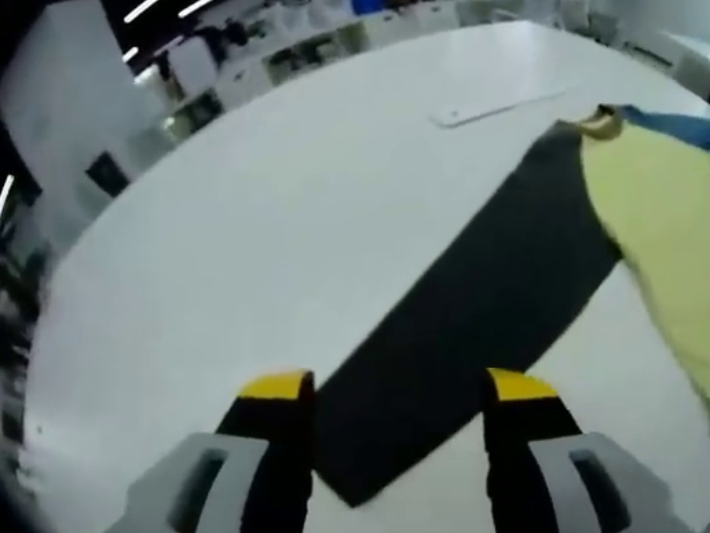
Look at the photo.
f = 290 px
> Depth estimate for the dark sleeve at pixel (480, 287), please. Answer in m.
Around 0.214 m.
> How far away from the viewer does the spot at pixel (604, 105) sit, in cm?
Around 27.2 cm.
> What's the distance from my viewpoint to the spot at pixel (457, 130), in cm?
Around 34.3 cm.
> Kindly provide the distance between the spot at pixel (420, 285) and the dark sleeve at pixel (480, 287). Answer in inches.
Around 1.9 in.
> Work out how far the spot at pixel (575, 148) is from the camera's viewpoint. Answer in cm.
Around 25.4 cm.
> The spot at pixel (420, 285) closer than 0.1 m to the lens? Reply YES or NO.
NO.
